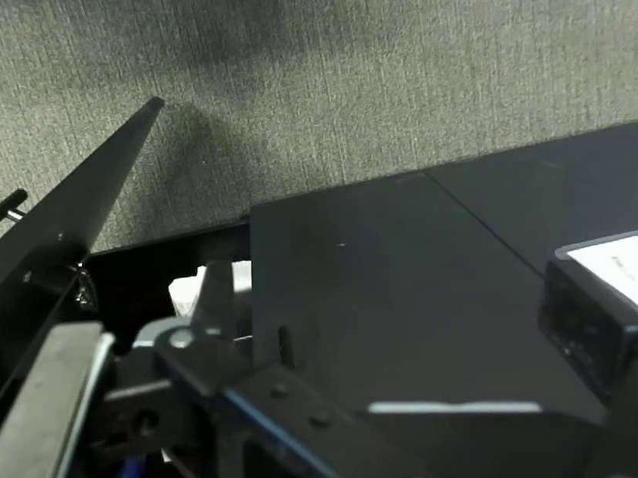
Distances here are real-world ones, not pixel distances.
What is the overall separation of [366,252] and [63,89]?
2.142 ft

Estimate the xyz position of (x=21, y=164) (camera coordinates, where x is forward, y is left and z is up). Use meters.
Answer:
(1.054, 0.568, 0.143)

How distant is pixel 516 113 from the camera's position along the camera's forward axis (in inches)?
44.83

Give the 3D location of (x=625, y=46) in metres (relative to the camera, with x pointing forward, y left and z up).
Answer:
(1.113, -0.587, 0.371)

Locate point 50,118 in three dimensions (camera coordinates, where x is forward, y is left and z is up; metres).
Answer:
(1.030, 0.500, 0.225)

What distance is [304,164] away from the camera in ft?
3.703

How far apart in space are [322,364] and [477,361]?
0.463 ft

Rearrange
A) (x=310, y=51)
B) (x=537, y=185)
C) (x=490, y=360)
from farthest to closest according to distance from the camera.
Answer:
(x=310, y=51) → (x=537, y=185) → (x=490, y=360)

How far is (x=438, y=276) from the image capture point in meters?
0.675

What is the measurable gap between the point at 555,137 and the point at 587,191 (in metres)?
0.357

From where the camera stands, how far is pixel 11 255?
1.135 feet

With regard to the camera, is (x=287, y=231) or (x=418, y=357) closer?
(x=418, y=357)

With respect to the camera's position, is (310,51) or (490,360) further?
(310,51)

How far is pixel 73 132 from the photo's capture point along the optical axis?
1.046 m

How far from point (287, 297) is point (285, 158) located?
0.482m

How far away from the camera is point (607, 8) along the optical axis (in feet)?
3.549

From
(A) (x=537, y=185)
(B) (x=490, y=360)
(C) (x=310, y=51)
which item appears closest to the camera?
(B) (x=490, y=360)

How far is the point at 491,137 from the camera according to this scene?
1.152 m

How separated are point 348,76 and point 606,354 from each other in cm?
100.1

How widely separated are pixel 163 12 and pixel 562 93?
777 millimetres

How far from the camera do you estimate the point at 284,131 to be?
3.602 feet

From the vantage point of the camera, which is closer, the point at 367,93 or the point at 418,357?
the point at 418,357

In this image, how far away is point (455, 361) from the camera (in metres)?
0.515
